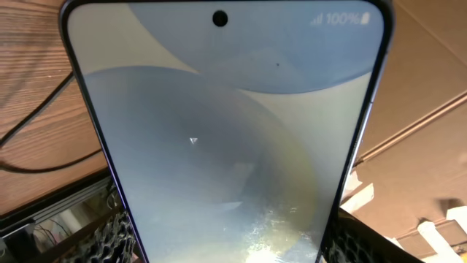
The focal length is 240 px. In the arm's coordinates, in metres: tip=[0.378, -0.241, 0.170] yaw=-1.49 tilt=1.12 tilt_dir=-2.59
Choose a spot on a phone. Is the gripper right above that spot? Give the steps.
Phone: pixel (229, 84)
Where the gripper would land: (231, 216)
Error right in the picture: about 0.025 m
Error up in the picture: about 0.042 m
Picture right, in the arm's axes = (cos(yaw), sin(yaw)) = (cos(-1.49), sin(-1.49)) = (0.081, -0.997)
Picture up, in the arm's axes = (-sin(yaw), cos(yaw)) = (0.997, 0.081)
Move = error right * picture right + error up * picture up = 0.025 * (0.081, -0.997) + 0.042 * (0.997, 0.081) = (0.044, -0.022) m
New position = tip + move = (0.378, -0.241) + (0.044, -0.022) = (0.422, -0.263) m
Distance to move = sqrt(0.044^2 + (-0.022)^2) = 0.049 m
Lined up (within 0.02 m)? 0.049 >= 0.02, so no
